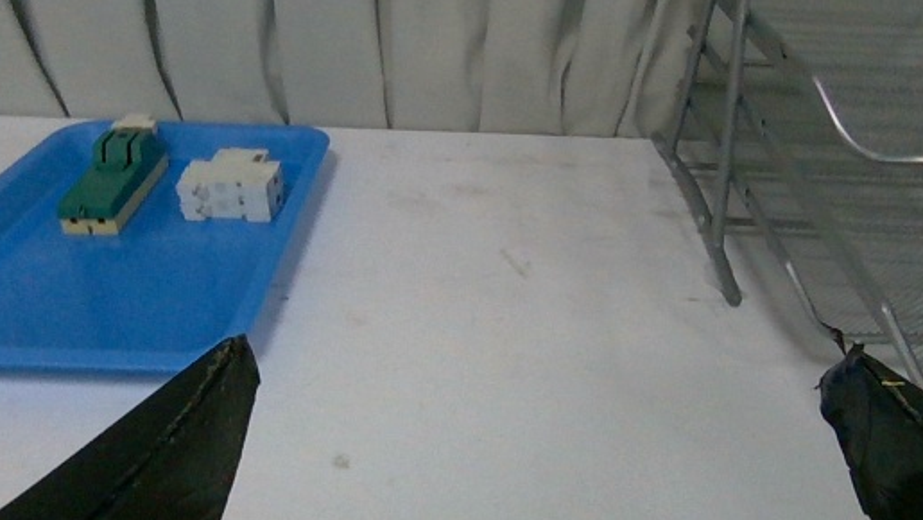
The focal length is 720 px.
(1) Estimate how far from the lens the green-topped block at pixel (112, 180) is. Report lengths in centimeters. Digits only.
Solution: 59.2
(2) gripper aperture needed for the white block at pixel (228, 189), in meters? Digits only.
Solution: 0.084
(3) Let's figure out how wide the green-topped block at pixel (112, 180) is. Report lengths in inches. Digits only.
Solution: 2.1
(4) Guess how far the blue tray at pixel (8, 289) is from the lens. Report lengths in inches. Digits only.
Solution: 20.5
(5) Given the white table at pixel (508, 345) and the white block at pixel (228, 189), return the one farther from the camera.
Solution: white block
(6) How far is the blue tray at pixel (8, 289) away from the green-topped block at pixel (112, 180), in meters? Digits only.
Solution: 0.116
